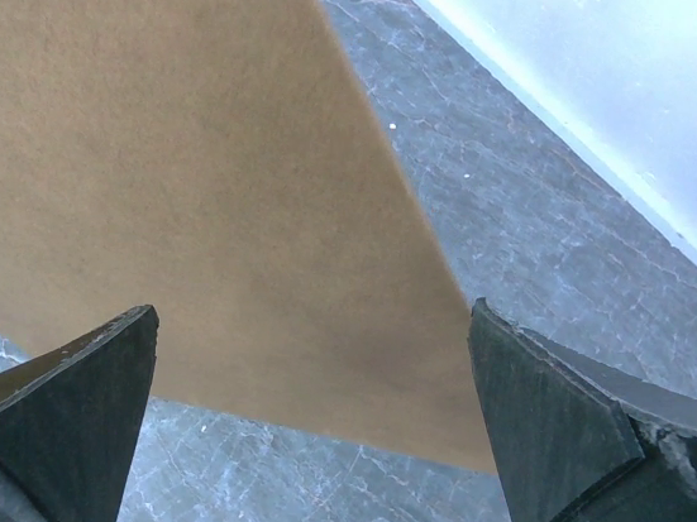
Question: Range to the point at (658, 156)?
1: 348 mm 2: 216 mm 3: 134 mm 4: 562 mm
Answer: 4

Question: Tell me the distance from the viewpoint to the point at (611, 502).
1: 158 mm 2: 80 mm
Answer: 2

Question: Can you tell me which is farther away, the point at (106, 302) or the point at (563, 149)?
1: the point at (563, 149) 2: the point at (106, 302)
Answer: 1

Question: does the point at (678, 477) sit closer to the lens than the point at (602, 368) does
1: Yes 2: No
Answer: 1

Question: Depth to the point at (549, 475), please.
1: 54 mm 2: 101 mm 3: 187 mm
Answer: 2

